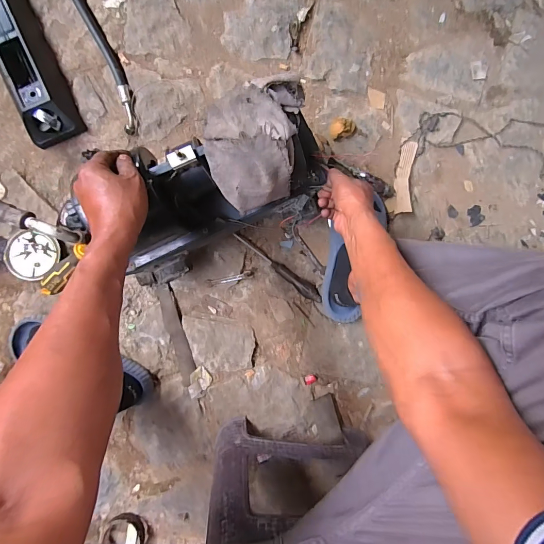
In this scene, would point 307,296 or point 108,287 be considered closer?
point 108,287

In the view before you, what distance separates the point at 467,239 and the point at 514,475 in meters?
0.63

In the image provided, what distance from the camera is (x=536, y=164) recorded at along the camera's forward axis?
2.331 feet

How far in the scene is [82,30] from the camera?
70.7 centimetres

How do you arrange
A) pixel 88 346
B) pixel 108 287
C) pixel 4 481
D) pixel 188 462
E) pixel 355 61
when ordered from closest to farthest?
pixel 4 481 → pixel 88 346 → pixel 108 287 → pixel 355 61 → pixel 188 462

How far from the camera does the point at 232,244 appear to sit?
742 mm

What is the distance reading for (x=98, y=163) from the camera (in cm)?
39.4

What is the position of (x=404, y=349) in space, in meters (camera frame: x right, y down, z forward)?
(0.128, 0.073, 0.329)

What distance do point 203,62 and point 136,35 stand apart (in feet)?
0.48

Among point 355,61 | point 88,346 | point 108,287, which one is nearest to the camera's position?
point 88,346

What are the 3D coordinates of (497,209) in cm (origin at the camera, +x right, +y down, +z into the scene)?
(51.7, -14.6, 73.6)

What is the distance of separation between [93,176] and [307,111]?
1.666 ft

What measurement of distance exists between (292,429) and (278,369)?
124mm

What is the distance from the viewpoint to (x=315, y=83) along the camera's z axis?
2.335 ft

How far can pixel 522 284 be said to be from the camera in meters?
0.34

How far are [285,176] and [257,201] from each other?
0.06 m

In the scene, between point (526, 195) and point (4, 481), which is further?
point (526, 195)

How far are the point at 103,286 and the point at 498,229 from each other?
791 millimetres

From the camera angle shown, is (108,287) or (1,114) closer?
(108,287)

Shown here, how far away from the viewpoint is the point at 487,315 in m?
0.36

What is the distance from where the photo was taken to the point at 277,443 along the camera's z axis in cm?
69.5

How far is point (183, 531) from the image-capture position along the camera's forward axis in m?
0.79

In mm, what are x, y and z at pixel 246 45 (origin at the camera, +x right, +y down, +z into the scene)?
(-55, -494, 700)
